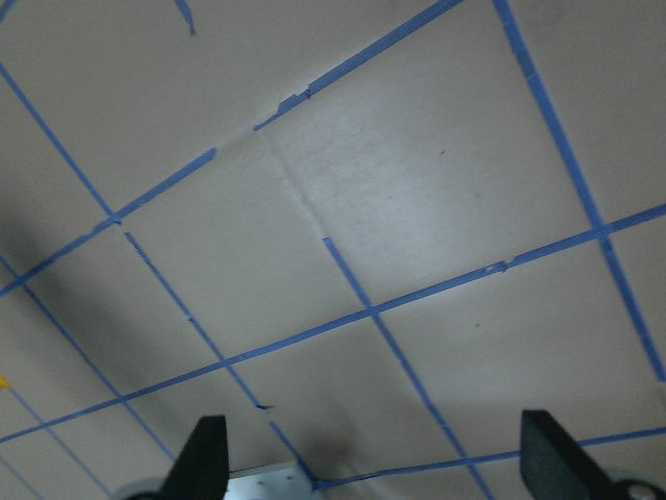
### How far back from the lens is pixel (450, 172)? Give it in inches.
~17.8 inches

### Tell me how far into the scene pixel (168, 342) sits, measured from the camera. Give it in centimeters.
~68.1 centimeters

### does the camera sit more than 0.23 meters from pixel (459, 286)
yes

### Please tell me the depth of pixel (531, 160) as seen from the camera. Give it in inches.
~16.8 inches

